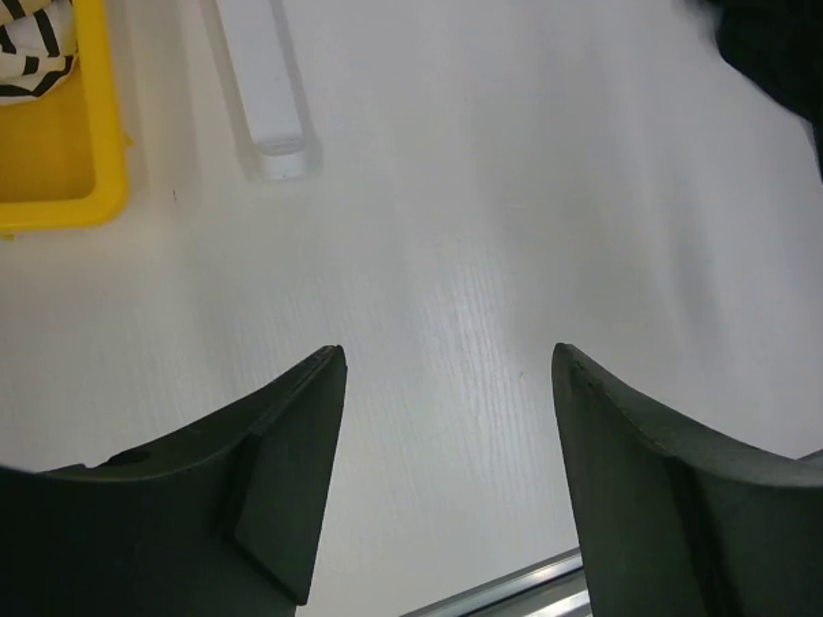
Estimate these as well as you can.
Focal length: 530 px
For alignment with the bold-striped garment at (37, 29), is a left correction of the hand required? yes
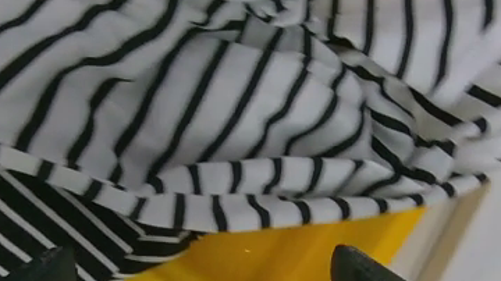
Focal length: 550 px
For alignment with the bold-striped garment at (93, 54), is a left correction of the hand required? yes
